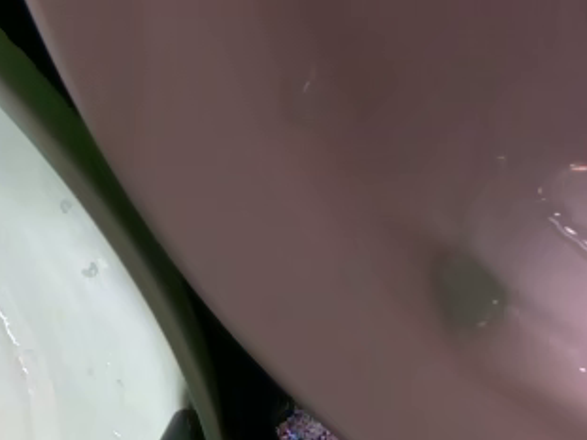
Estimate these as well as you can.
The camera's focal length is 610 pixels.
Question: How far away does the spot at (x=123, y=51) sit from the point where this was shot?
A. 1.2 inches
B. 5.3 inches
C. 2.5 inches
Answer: C.

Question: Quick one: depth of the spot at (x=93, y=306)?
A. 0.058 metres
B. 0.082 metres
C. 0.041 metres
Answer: B.

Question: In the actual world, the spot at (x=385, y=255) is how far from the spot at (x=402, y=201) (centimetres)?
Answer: 0.7 centimetres

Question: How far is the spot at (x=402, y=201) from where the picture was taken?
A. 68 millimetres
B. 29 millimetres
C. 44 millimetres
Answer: A.

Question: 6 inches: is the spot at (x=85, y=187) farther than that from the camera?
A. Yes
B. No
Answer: B.

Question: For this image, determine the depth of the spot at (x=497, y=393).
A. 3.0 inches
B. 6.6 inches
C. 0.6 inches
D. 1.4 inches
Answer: A.

